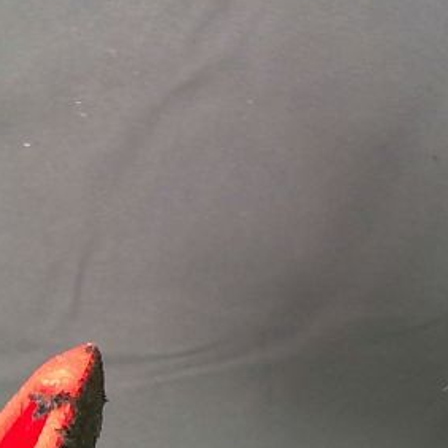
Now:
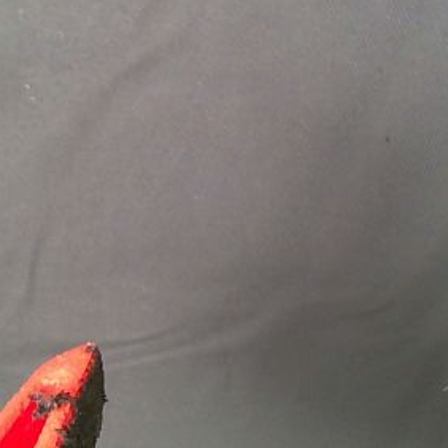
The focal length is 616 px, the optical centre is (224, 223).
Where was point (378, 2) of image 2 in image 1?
[429, 22]
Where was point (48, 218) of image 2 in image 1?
[95, 232]
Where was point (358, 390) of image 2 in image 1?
[399, 405]
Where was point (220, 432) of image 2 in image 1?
[260, 446]
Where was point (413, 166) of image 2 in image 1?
out of view
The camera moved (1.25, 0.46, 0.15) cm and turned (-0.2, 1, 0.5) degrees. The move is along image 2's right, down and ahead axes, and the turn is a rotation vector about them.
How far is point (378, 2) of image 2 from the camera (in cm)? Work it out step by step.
In image 1: (429, 22)
Lens distortion: small
Without the rotation = (429, 22) rotated by (0.2, -1, -0.5) degrees = (416, 19)
Disparity in x = 416 - 378 = 38 px
Pixels from centre = 416 - 224 = 192 px
Depth = (focal length * move right - pixels from centre * move ahead) / disparity = (616 * 1.25 - 192 * 0.15) / 38 = (770 - 28.8) / 38 = 741.2 / 38 = 19.5 cm
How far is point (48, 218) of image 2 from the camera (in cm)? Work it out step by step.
In image 1: (95, 232)
Lens distortion: small
Without the rotation = (95, 232) rotated by (0.2, -1, -0.5) degrees = (84, 231)
Disparity in x = 84 - 48 = 36 px
Pixels from centre = 84 - 224 = -140 px
Depth = (focal length * move right - pixels from centre * move ahead) / disparity = (616 * 1.25 - (-140) * 0.15) / 36 = (770 - (-21)) / 36 = 791 / 36 = 22.0 cm
